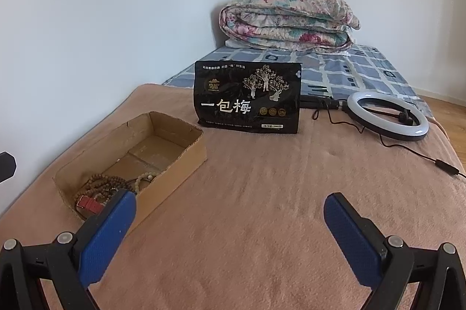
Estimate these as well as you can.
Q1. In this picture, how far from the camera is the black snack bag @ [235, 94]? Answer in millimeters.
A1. About 494 mm.

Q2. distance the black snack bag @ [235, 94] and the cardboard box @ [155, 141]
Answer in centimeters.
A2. Approximately 20.4 cm.

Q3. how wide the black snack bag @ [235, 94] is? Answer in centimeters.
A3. Just about 15.2 cm.

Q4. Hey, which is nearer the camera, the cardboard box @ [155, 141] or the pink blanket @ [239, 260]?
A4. Should be the pink blanket.

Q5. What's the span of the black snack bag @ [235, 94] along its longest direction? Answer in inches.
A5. I'd put the black snack bag @ [235, 94] at 9.1 in.

